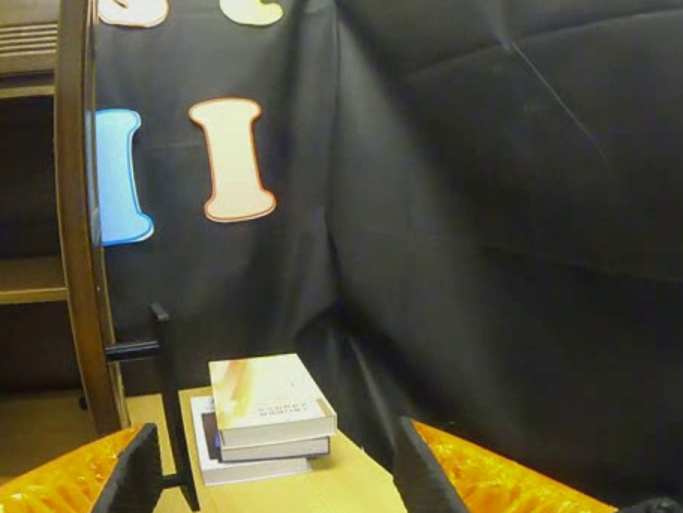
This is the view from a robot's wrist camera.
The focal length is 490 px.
**checking depth order, pixel column 556, row 0 or pixel column 258, row 332 nearer the camera?**
pixel column 556, row 0

**I want to know how far pixel column 213, row 312 is from the camera. Answer in inches.**
45.7

**Which is the more faraway one, pixel column 170, row 111 or pixel column 68, row 510?**
pixel column 170, row 111

